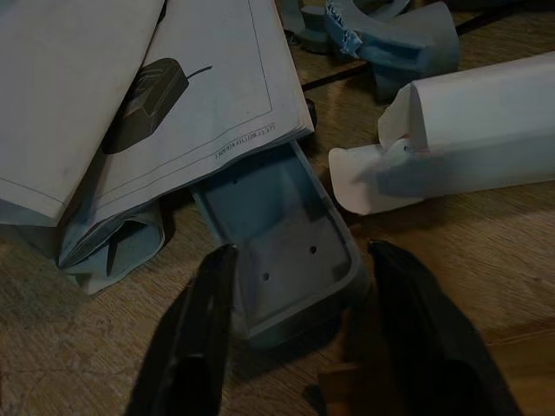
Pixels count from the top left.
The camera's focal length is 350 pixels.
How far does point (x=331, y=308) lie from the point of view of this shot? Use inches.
3.9in

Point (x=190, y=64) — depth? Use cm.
14.9cm

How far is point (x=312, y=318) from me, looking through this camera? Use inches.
3.9in

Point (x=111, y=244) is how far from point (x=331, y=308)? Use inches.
3.8in

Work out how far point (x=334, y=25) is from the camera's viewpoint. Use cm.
14.7cm

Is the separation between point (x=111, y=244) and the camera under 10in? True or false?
True

